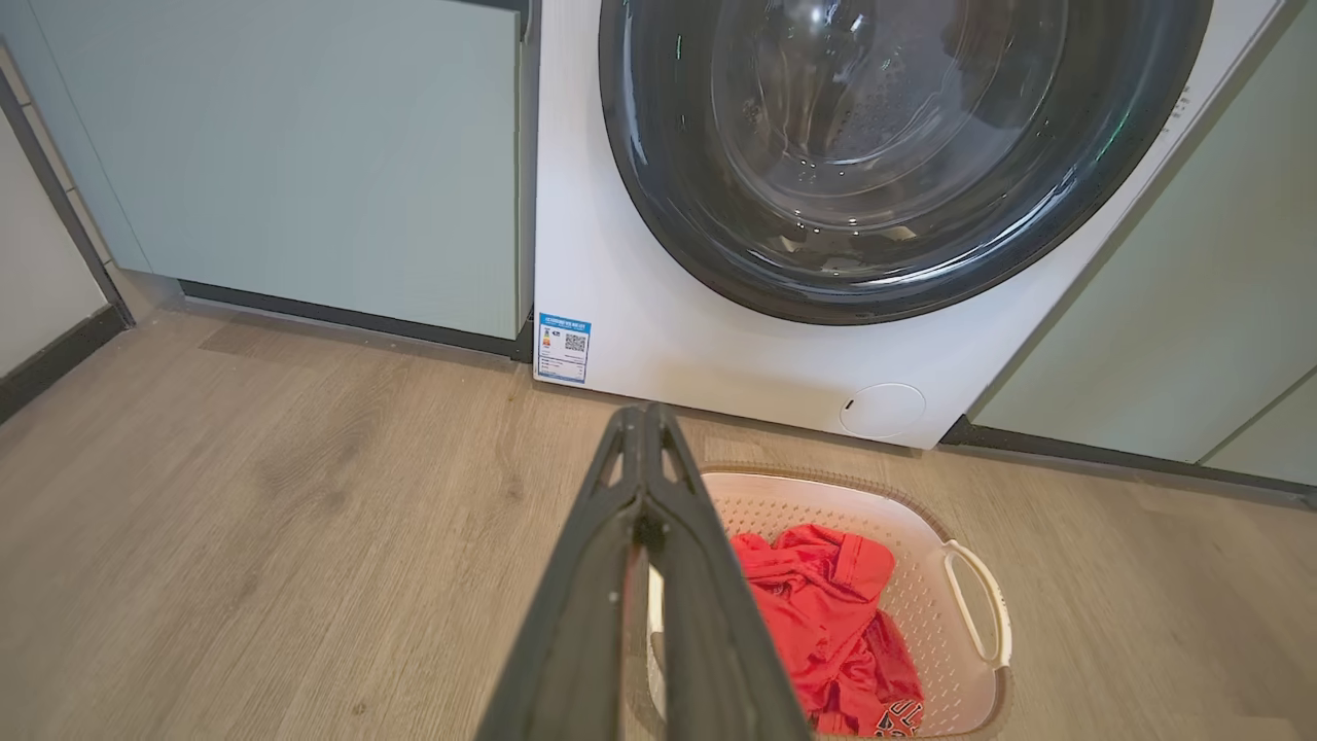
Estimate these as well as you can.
How far off is the blue-edged label from whoever took this picture? Roughly is fine.
Answer:
66 centimeters or so.
What's the z-distance of the white washing machine from the camera? Roughly is fine.
Answer:
52 centimeters.
I need the width of the blue-edged label. Roughly is fine.
Answer:
Roughly 7 centimeters.
How far away from the viewer does the basket sit? Roughly is fine.
Answer:
Estimated at 54 centimeters.
